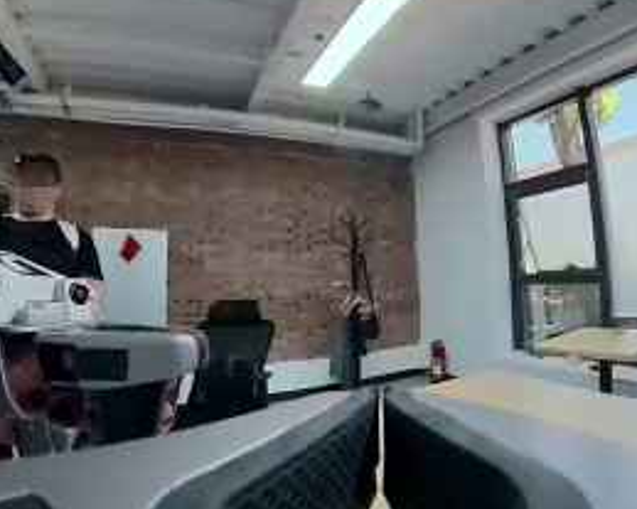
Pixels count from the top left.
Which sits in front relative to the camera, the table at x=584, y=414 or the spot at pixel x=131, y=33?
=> the table at x=584, y=414
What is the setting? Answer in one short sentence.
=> It is an indoor office-like room with a brick wall and a window.
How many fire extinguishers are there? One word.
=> One
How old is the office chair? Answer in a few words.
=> Can't tell from the photo.
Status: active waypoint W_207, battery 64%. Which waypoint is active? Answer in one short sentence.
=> The active waypoint is W_207.
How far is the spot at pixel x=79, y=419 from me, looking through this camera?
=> 0.23 metres
